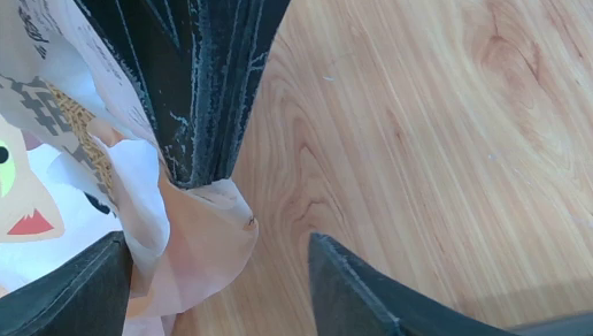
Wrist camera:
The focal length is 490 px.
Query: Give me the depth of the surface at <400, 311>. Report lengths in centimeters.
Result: 9.1
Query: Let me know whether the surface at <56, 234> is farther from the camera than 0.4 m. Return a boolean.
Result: false
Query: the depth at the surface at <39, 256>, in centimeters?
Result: 16.9
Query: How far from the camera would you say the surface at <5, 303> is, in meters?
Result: 0.086
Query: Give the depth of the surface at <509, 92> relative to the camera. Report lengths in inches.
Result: 15.5
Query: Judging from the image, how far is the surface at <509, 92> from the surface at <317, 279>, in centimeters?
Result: 30.6
